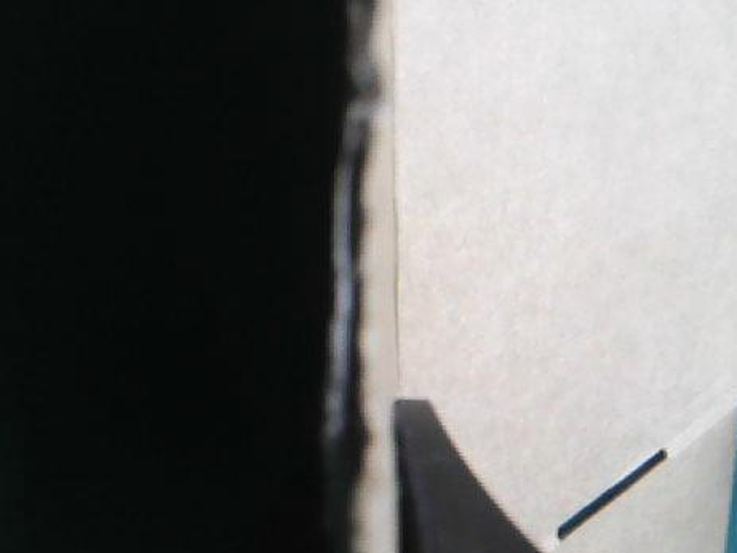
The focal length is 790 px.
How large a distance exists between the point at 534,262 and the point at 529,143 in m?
0.027

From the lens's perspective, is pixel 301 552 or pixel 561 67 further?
pixel 561 67

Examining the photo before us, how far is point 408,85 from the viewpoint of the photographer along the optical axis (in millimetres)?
138

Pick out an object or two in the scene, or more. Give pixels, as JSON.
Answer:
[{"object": "board", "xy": [640, 198]}]

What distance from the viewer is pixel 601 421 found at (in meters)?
0.205

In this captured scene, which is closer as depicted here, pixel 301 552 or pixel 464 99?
pixel 301 552

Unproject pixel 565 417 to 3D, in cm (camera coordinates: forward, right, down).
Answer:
(19.3, 4.8, 3.4)

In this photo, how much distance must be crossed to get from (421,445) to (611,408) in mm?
121

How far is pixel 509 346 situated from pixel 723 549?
16.1 centimetres

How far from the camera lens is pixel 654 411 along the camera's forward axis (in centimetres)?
22.4

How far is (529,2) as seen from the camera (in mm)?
155

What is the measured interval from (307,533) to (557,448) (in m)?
0.123

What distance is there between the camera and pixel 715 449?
257mm

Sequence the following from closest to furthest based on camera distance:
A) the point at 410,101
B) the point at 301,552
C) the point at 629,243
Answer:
the point at 301,552, the point at 410,101, the point at 629,243

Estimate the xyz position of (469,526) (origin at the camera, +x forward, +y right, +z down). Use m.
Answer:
(0.083, 0.010, 0.026)

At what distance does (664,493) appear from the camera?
0.780 ft

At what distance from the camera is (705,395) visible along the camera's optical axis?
0.245 metres

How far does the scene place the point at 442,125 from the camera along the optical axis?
14.6 cm
